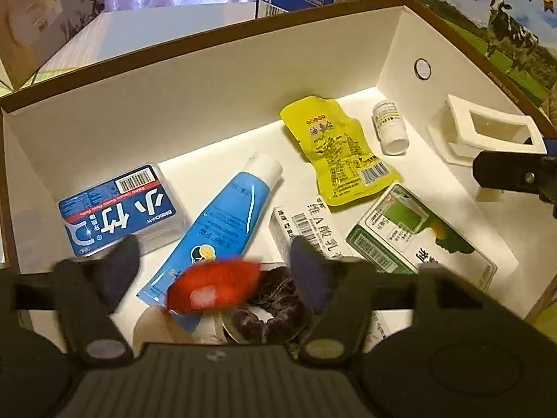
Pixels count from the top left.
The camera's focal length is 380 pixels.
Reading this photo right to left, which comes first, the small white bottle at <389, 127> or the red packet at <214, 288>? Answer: The small white bottle.
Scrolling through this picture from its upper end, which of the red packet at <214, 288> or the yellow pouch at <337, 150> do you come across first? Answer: The yellow pouch.
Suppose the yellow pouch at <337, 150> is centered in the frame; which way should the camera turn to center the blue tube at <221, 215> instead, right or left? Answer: Left.
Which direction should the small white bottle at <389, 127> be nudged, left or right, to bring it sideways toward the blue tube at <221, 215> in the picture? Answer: Left.
